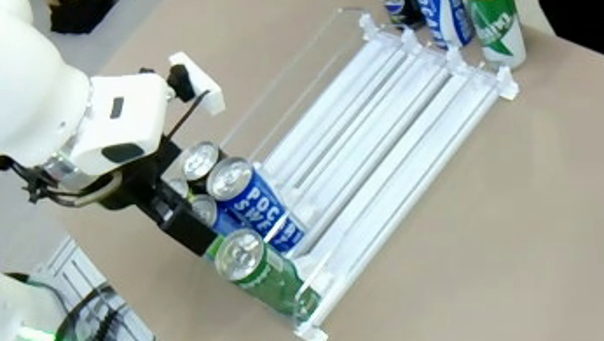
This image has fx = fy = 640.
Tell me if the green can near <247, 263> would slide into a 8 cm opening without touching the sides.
Yep

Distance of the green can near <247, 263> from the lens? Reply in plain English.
The camera is 58.2 cm from the green can near <247, 263>.

